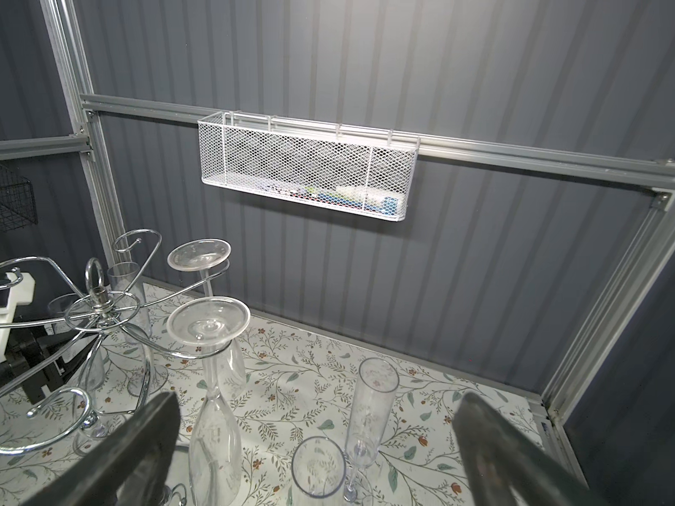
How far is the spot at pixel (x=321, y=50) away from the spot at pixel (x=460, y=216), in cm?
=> 39.0 centimetres
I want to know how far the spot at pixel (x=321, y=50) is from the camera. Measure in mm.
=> 507 millimetres
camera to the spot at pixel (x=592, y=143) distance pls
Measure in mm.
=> 472 millimetres
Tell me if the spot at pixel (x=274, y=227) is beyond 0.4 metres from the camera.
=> yes
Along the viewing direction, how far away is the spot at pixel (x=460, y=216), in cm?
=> 56.5 centimetres
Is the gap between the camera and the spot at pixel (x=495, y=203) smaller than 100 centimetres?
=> yes
